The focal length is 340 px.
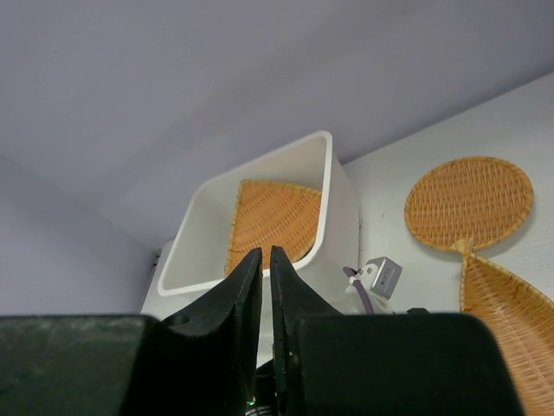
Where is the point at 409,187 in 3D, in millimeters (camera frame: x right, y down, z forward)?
(239, -42, 621)

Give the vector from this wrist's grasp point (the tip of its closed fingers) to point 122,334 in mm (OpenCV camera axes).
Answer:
(-13, -5, -110)

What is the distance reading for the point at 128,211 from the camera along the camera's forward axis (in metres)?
0.98

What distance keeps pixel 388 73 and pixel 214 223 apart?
46.3 cm

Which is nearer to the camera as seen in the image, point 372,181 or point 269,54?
point 269,54

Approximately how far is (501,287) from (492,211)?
0.12 m

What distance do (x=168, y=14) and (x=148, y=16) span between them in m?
0.04

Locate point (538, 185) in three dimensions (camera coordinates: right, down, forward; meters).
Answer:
(0.372, -0.035, 0.483)

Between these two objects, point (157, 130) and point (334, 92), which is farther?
point (157, 130)

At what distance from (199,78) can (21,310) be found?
64.8 cm

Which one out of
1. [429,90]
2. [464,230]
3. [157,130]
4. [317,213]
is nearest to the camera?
[464,230]

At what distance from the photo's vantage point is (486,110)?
2.032ft

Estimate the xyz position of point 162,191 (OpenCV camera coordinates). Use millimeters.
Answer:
(-307, -51, 902)

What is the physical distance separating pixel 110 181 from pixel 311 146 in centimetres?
57.1

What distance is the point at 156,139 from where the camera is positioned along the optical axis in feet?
2.55

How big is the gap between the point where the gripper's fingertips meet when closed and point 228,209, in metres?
0.65

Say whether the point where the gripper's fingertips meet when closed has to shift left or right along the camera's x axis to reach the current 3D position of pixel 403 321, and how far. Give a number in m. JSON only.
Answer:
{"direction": "right", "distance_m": 0.017}

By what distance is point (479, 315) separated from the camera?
0.41 metres

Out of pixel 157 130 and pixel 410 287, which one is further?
pixel 157 130

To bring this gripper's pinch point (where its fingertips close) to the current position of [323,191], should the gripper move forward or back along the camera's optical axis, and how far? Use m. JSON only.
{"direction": "forward", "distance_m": 0.347}

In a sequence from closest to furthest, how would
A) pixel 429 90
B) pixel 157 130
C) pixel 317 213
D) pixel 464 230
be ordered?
1. pixel 464 230
2. pixel 317 213
3. pixel 429 90
4. pixel 157 130

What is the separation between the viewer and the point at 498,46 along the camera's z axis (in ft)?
1.88

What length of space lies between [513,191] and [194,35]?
571 millimetres

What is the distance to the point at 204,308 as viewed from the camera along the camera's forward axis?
0.09 meters

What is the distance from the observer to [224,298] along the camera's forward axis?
9.7cm

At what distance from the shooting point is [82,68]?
65.8 cm

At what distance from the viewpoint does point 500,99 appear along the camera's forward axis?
2.020 feet
